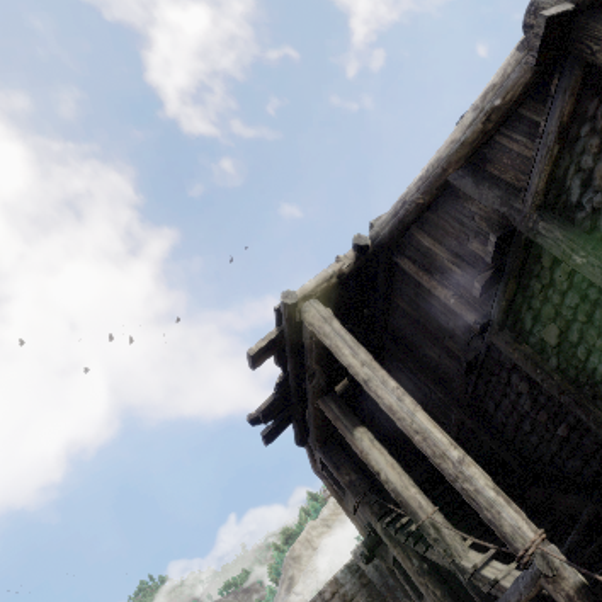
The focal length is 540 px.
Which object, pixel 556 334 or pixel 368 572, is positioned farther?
pixel 368 572

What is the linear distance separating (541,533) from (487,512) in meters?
0.69

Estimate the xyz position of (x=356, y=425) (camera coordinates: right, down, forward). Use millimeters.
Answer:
(1109, 2354, 10229)

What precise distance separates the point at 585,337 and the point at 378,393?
3.06 m

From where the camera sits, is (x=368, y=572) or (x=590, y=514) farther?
(x=368, y=572)

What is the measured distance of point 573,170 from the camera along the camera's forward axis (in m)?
5.92

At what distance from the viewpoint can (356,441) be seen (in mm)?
10076

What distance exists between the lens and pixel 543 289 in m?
7.21

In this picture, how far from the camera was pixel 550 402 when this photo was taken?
8120 millimetres

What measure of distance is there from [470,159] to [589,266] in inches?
88.5

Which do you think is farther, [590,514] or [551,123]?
[590,514]

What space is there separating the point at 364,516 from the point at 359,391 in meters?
2.88

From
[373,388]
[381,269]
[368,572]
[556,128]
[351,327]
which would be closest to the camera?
[556,128]

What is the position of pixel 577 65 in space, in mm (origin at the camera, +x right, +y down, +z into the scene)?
(2856, -2427, 5227)

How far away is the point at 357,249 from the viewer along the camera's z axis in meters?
10.1

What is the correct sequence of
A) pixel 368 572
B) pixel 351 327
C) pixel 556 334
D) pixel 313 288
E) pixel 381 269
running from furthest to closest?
pixel 368 572 → pixel 351 327 → pixel 381 269 → pixel 313 288 → pixel 556 334

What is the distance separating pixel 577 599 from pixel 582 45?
6053 millimetres

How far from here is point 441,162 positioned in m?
7.65

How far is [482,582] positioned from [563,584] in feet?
7.09

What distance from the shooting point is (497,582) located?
7477 millimetres

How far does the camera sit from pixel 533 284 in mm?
7337

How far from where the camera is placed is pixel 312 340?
31.0 ft

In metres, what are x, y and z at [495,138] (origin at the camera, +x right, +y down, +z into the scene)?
(2.57, -2.12, 6.80)
